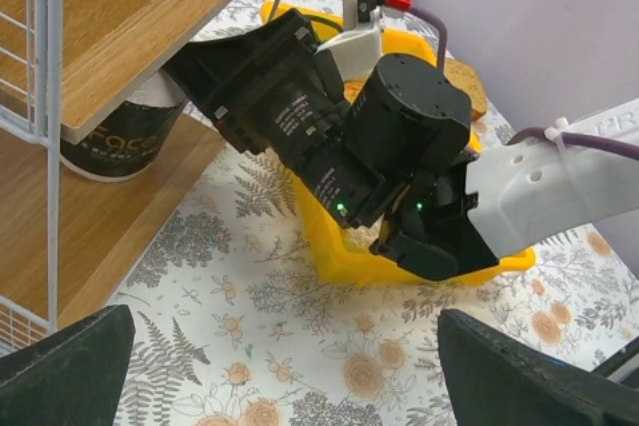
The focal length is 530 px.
<question>Is the yellow bin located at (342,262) at a distance of less than 20 inches from the tips of the gripper fingers?</question>
<answer>yes</answer>
